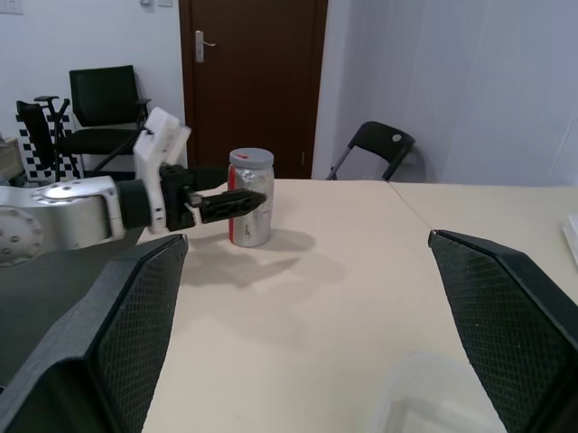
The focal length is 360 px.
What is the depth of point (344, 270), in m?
0.404
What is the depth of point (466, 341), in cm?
8.3
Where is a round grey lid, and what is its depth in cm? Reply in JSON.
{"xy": [256, 158], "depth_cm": 39.4}
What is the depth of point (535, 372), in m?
0.062
